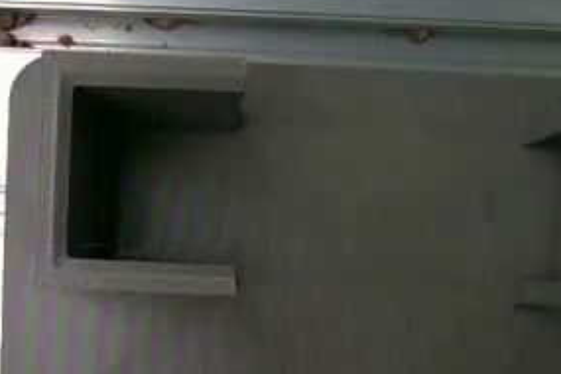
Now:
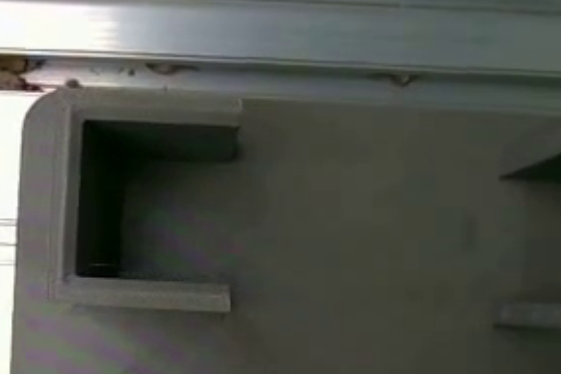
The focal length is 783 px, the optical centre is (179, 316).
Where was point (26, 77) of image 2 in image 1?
[15, 33]
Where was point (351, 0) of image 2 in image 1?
out of view
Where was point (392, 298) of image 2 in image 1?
[408, 270]
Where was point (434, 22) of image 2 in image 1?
out of view
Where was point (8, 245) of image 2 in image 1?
out of view
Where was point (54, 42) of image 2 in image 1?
out of view
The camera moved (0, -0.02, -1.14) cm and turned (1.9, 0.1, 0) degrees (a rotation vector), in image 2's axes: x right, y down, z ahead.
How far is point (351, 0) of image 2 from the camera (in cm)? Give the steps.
Match in image 1: out of view, so can't triangulate
Depth by eye ≈ 18.1 cm
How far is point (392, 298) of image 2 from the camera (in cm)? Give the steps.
Match in image 1: (408, 270)
Lens distortion: small
Corrected for the turn = (408, 270) rotated by (-1.9, -0.1, 0) degrees = (406, 296)
Parallax in x = 406 − 392 = 14 px
Pixels from centre = 406 − 179 = 227 px
Depth = (focal length × move right − pixels from centre × move ahead) ÷ parallax = (783 × 0 − 227 × (-1.14)) ÷ 14 = (0 − (-258.78)) ÷ 14 = 258.78 ÷ 14 = 18.5 cm
